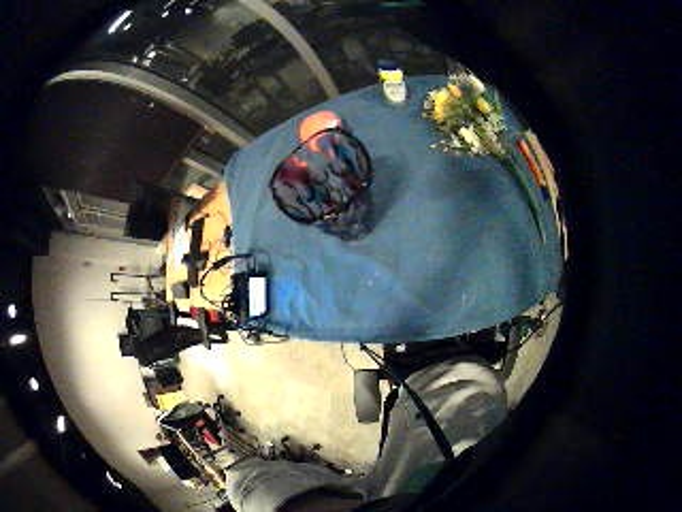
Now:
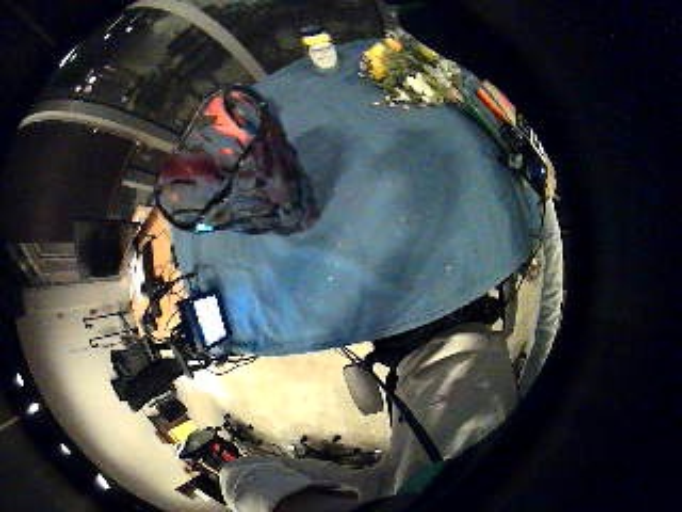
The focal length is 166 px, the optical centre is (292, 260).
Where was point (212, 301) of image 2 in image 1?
[260, 281]
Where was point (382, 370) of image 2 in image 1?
[385, 386]
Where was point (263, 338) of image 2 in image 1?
[298, 322]
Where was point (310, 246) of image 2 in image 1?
[358, 254]
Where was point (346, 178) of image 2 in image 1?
[398, 205]
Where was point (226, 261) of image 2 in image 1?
[282, 251]
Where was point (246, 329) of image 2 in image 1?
[284, 311]
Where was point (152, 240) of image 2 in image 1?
[205, 217]
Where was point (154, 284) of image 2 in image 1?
[197, 258]
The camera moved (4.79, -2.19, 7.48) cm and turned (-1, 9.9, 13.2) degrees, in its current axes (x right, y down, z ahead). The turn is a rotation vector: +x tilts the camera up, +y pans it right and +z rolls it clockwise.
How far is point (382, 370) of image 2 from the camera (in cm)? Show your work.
Same point in image 1: (385, 386)
Lens distortion: too large to triangulate
Estimated depth ≈ 107.1 cm
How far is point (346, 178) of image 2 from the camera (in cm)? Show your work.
Same point in image 1: (398, 205)
Lens distortion: too large to triangulate
Estimated depth ≈ 31.0 cm
